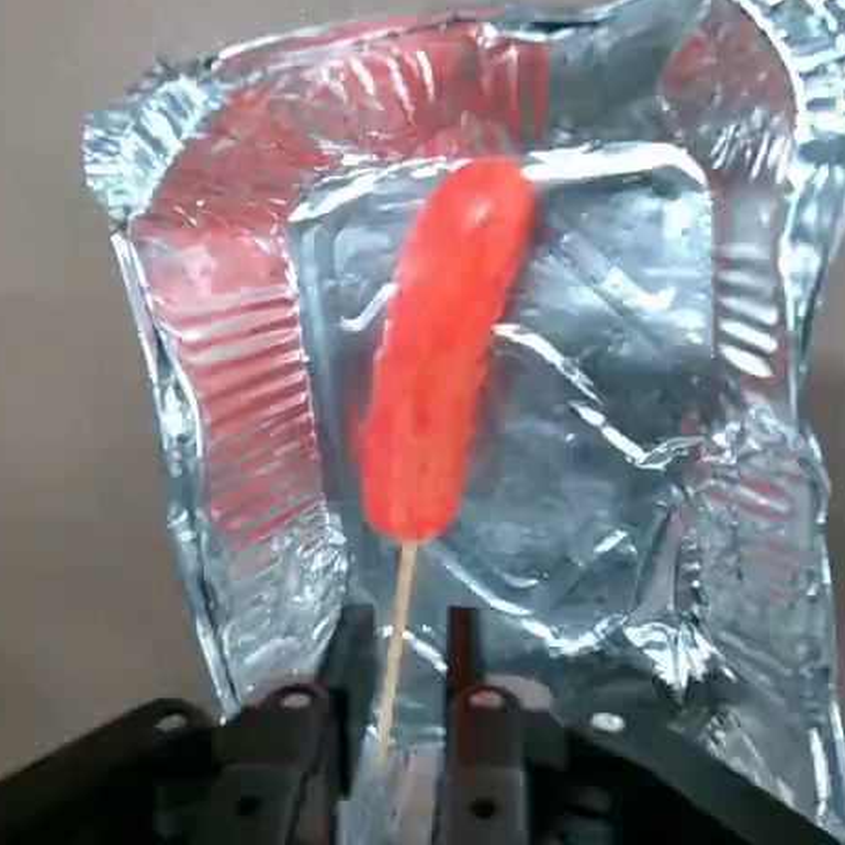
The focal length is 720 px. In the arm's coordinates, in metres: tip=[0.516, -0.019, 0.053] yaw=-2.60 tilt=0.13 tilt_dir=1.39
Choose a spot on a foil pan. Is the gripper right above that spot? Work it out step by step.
Foil pan: at (759, 607)
Where the gripper would land: (434, 568)
Gap right in the image ≈ 0.078 m
Gap up in the image ≈ 0.004 m
Image right, in the arm's axes = (cos(yaw), sin(yaw)) = (cos(-2.60), sin(-2.60)) = (-0.857, -0.516)
Image up, in the arm's axes = (-sin(yaw), cos(yaw)) = (0.516, -0.857)
Move = gap right * image right + gap up * image up = 0.078 * (-0.857, -0.516) + 0.004 * (0.516, -0.857) = (-0.065, -0.044) m
New position = tip + move = (0.516, -0.019) + (-0.065, -0.044) = (0.451, -0.063) m
Distance to move = sqrt((-0.065)^2 + (-0.044)^2) = 0.078 m
Lined up (within 0.02 m)? 0.078 >= 0.02, so no
